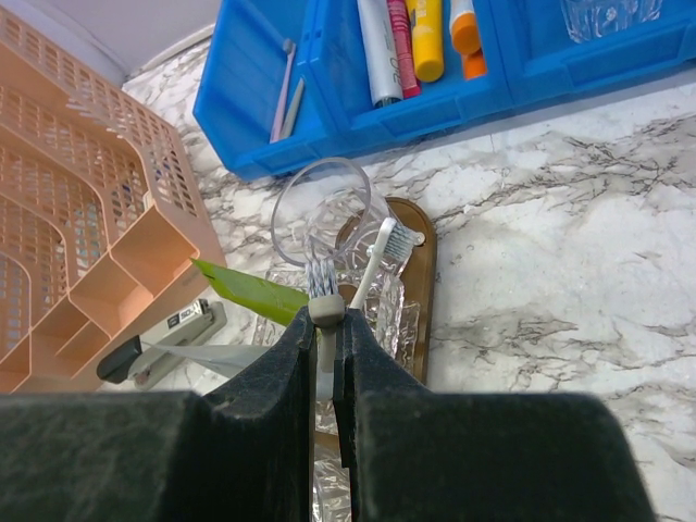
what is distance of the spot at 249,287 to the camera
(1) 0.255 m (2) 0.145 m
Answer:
(1) 0.255 m
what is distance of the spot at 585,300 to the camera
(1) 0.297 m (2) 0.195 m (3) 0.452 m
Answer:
(1) 0.297 m
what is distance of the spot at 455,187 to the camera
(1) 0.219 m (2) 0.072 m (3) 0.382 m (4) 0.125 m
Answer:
(3) 0.382 m
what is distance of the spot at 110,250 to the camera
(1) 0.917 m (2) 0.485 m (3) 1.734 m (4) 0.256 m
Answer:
(2) 0.485 m
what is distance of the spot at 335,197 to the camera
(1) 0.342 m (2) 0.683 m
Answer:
(1) 0.342 m
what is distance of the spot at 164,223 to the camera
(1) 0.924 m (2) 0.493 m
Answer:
(2) 0.493 m
